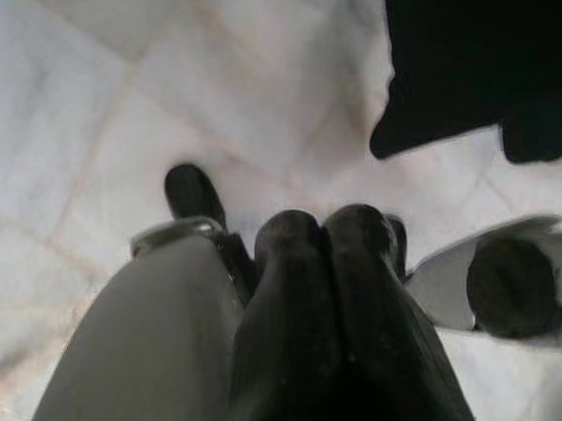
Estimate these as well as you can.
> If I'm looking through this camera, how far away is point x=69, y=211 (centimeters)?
56.9 cm
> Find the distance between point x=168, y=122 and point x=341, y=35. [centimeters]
29.7 cm
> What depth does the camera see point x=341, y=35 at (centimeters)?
61.7 cm
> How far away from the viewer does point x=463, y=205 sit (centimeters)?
67.7 cm
